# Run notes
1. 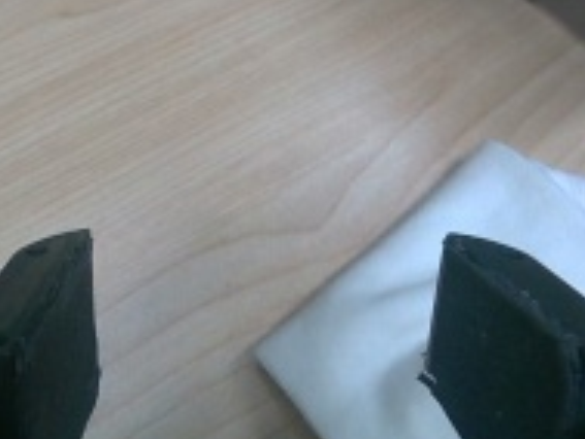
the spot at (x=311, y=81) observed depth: 8 inches
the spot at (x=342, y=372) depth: 6 inches
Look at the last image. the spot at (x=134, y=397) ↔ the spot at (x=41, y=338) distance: 4 inches
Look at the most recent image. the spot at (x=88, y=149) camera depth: 8 inches
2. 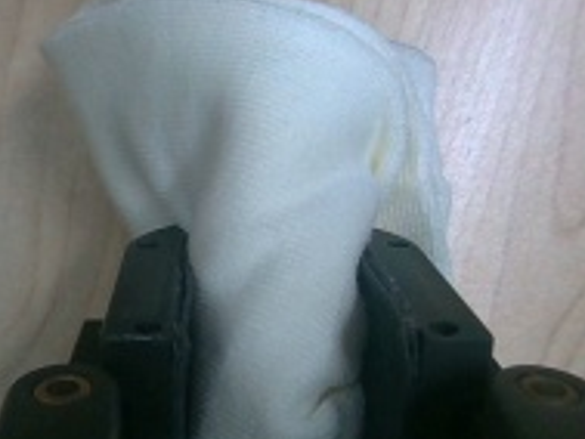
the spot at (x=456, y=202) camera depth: 6 inches
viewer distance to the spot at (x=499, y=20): 6 inches
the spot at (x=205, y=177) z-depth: 4 inches
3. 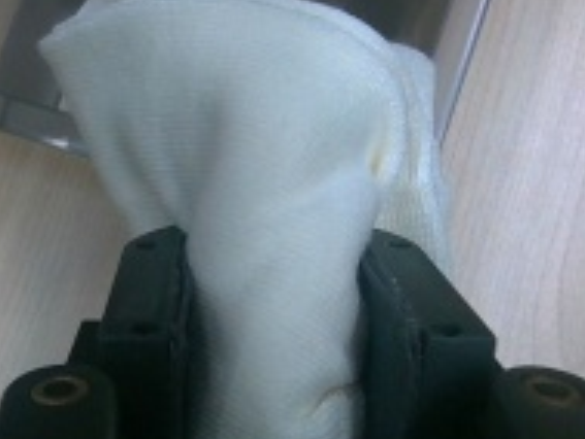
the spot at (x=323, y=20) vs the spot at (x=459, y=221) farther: The spot at (x=459, y=221)
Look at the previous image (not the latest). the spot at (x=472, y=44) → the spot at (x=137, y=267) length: 3 inches
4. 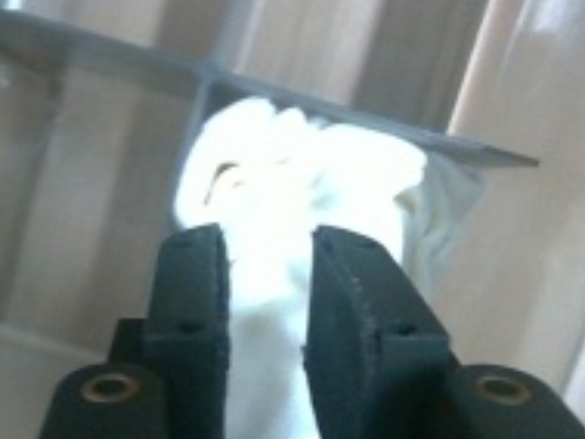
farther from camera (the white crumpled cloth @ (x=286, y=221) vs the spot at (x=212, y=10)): The spot at (x=212, y=10)
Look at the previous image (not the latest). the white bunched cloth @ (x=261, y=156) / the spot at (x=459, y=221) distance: 6 inches
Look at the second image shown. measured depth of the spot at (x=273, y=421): 3 inches
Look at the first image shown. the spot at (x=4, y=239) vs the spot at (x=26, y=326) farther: The spot at (x=4, y=239)
